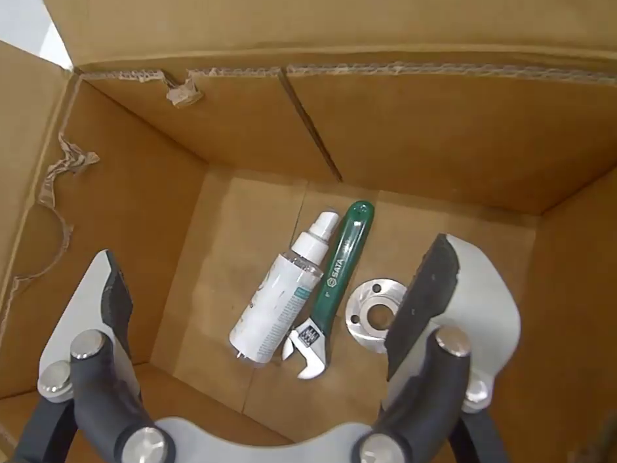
If only the right half of the picture were blacked out, would the cardboard box near (494, 77) be mostly blacked out too?
yes
If I push the cardboard box near (494, 77) from its left side, will it move away from the centre or toward the centre of the photo?
away from the centre
